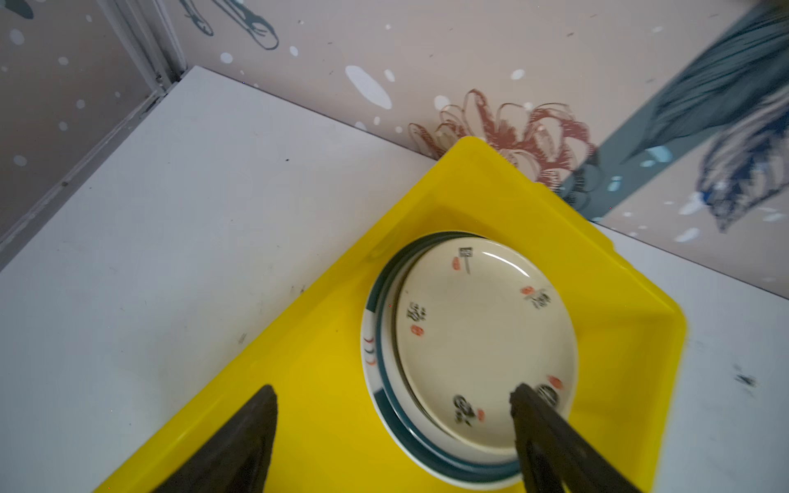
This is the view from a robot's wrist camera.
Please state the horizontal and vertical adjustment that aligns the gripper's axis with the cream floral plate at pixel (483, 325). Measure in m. Move the gripper 0.078 m right and 0.081 m down.
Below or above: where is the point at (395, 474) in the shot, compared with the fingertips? The point at (395, 474) appears below the fingertips in the shot.
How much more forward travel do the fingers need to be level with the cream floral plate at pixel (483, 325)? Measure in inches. Roughly 4.7 in ahead of the tips.
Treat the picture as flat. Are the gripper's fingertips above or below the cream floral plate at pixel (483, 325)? The gripper's fingertips appear below the cream floral plate at pixel (483, 325) in the picture.
